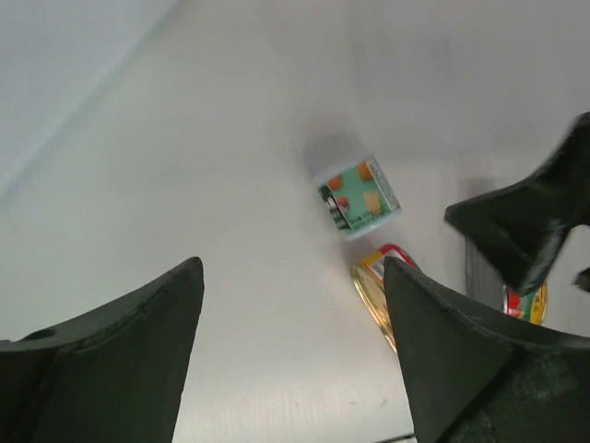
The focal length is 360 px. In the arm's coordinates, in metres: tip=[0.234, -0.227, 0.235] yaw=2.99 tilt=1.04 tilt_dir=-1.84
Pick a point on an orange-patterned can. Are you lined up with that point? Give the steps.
Orange-patterned can: at (367, 272)
Where the gripper would land, going straight down: (251, 274)
Error right in the picture ≈ 0.102 m
Error up in the picture ≈ 0.000 m
Picture right, in the arm's axes = (cos(yaw), sin(yaw)) = (cos(2.99), sin(2.99)) = (-0.989, 0.151)
Picture up, in the arm's axes = (-sin(yaw), cos(yaw)) = (-0.151, -0.989)
Move = error right × picture right + error up × picture up = 0.102 × (-0.989, 0.151) + 0.000 × (-0.151, -0.989) = (-0.101, 0.015) m
New position = tip + move = (0.234, -0.227) + (-0.101, 0.015) = (0.133, -0.212) m
Length of the move = √((-0.101)² + 0.015²) = 0.102 m
Lined up (within 0.02 m)? 0.102 ≥ 0.02, so no
